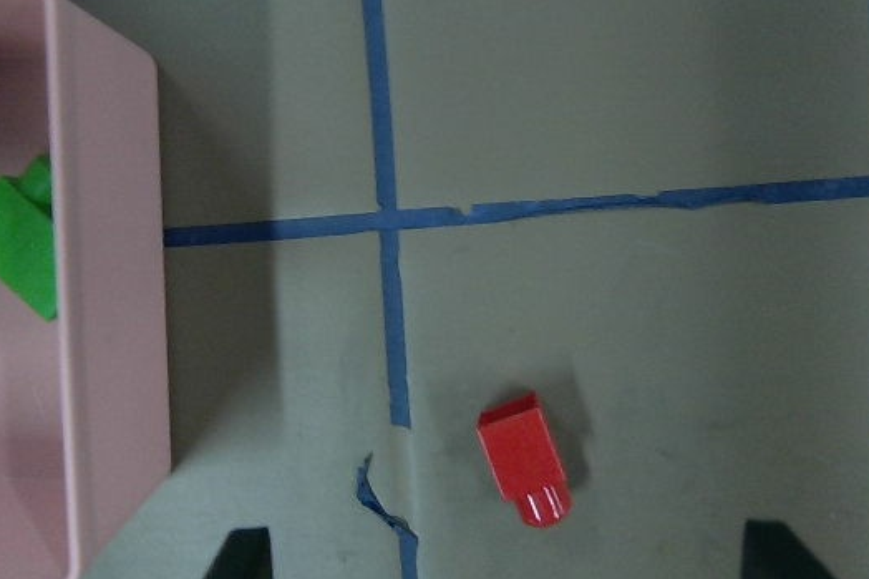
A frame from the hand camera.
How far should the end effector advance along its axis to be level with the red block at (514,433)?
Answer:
About 18.8 centimetres.
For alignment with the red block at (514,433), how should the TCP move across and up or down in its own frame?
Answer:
Shift 1.9 centimetres right and 4.1 centimetres down.
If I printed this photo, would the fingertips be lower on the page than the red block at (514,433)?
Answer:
Yes.
